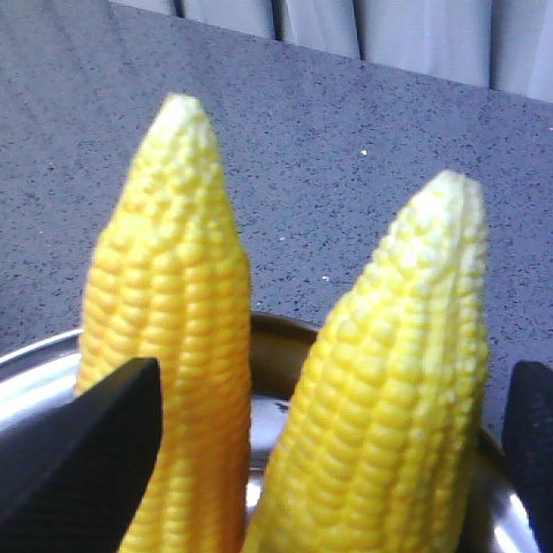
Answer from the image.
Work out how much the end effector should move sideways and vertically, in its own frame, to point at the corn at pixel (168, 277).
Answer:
3.7 cm to the left / 2.2 cm up
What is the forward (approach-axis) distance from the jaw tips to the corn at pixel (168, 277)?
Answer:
About 1.9 cm
